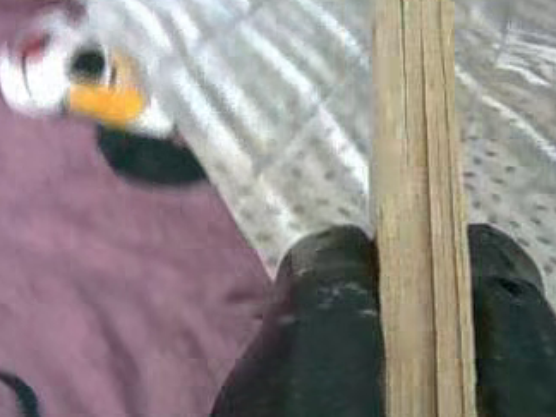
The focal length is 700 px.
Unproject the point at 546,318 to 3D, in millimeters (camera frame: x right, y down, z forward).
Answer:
(29, 12, 73)

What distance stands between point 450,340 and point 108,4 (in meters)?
0.484

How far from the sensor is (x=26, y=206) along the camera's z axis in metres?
0.273

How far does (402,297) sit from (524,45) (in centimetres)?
61.0

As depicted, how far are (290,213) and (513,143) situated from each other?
194 mm

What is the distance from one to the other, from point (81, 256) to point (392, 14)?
0.599 feet

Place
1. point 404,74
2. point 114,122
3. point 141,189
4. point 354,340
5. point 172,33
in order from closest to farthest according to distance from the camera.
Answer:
point 354,340, point 404,74, point 141,189, point 114,122, point 172,33

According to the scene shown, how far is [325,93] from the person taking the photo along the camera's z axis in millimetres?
461

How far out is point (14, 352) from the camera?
0.192 m

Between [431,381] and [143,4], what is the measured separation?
49.3 cm

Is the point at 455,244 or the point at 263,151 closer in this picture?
the point at 455,244

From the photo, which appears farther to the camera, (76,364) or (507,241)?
(76,364)

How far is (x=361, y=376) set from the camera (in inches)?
2.51

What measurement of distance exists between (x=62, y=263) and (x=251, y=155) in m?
0.156

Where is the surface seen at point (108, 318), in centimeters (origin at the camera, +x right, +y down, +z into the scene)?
(-5.1, 3.4, 22.0)

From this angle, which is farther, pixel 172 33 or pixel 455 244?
pixel 172 33

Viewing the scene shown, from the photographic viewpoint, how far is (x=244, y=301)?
25.3cm

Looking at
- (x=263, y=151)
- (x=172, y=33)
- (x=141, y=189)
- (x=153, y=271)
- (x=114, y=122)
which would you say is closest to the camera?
(x=153, y=271)

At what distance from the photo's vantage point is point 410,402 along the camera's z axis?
66 mm

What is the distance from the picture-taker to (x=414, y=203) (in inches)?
3.06

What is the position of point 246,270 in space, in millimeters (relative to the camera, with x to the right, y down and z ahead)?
(-12, 25, 280)

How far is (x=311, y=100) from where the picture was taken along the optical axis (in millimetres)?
448

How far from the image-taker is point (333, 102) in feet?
1.481
